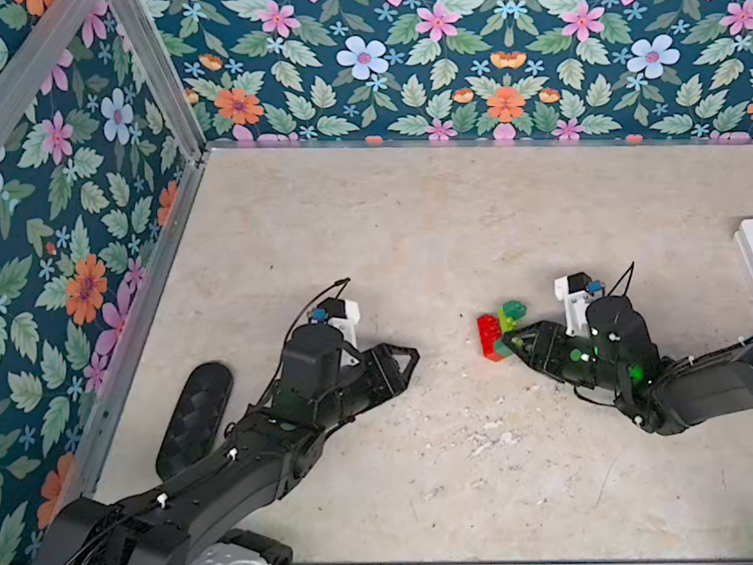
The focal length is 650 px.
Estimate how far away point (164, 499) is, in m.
0.48
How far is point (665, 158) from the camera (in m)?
1.22
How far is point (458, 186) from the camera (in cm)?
116.4
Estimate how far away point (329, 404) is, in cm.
73.3
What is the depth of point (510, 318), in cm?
94.5
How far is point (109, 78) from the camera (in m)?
1.01
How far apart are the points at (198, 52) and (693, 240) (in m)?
0.90
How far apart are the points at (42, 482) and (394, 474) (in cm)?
46.5
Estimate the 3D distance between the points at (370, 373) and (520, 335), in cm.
22.7
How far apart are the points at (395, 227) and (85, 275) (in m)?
0.47
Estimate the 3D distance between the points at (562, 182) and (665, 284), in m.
0.26
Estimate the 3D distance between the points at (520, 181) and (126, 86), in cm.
67.5
